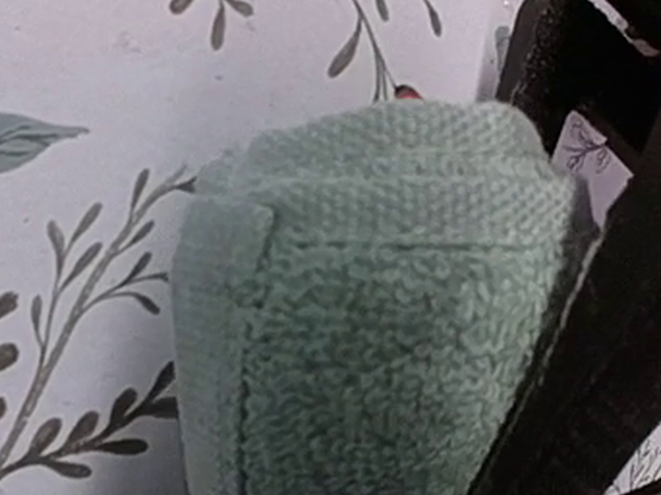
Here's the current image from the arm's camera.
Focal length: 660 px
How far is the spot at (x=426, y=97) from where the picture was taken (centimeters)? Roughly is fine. About 13 cm from the camera.
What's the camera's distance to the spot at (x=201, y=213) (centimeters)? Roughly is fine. Maybe 8 cm.
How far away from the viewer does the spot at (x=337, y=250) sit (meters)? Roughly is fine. Looks like 0.06 m.
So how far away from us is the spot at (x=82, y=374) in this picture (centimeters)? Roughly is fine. Estimated at 9 cm.
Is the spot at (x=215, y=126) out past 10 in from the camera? No
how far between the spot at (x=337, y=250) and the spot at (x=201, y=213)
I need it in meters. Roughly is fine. Best guess: 0.02 m.
